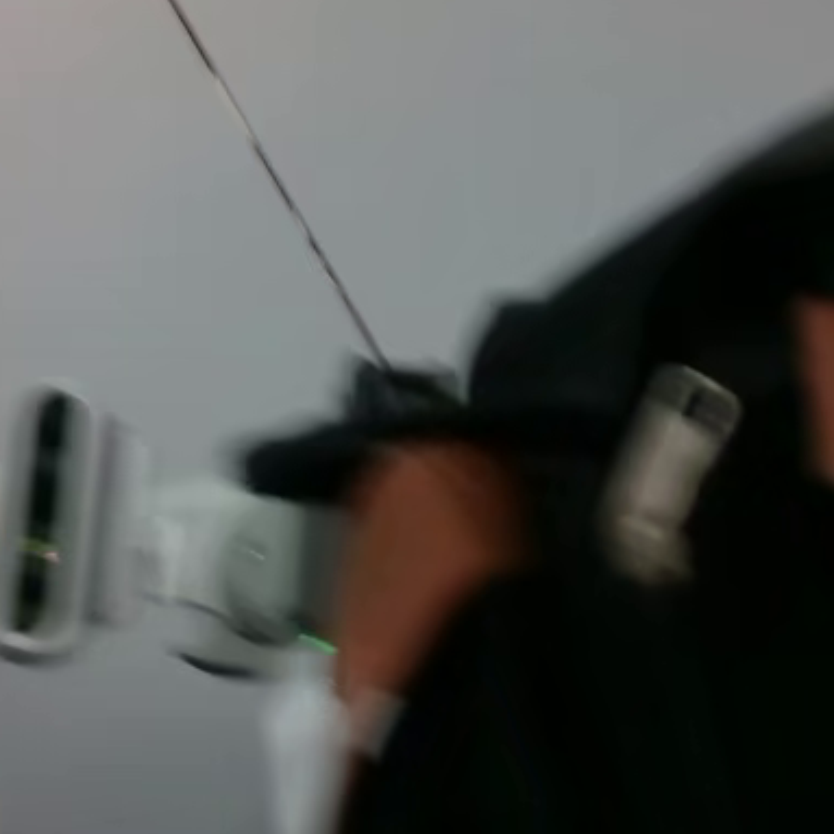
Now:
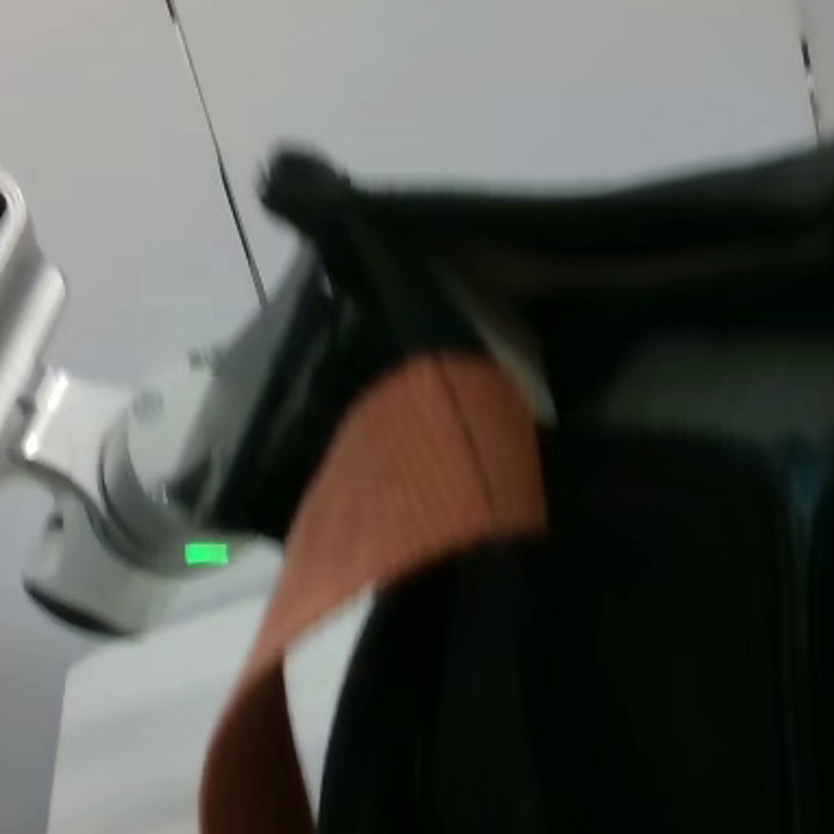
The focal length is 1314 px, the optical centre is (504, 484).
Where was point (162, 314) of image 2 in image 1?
[251, 359]
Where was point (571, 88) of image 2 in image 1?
[579, 41]
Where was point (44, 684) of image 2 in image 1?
[231, 726]
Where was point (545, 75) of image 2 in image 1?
[551, 36]
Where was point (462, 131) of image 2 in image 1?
[485, 112]
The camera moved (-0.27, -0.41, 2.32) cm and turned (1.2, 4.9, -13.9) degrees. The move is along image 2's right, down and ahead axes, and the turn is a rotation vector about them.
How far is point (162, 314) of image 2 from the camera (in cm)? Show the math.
Same point in image 1: (251, 359)
Lens distortion: small
With the camera's turn undone = (251, 359) rotated by (-1.2, -4.9, 13.9) degrees = (169, 313)
Disparity in x = 169 − 162 = 7 px, too small to triangulate
Depth by eye ≈ 82.4 cm
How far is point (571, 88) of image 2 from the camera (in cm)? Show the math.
Same point in image 1: (579, 41)
Lens distortion: small
With the camera's turn undone = (579, 41) rotated by (-1.2, -4.9, 13.9) degrees = (567, 90)
Disparity in x = 567 − 571 = -4 px, too small to triangulate
Depth by eye ≈ 86.9 cm
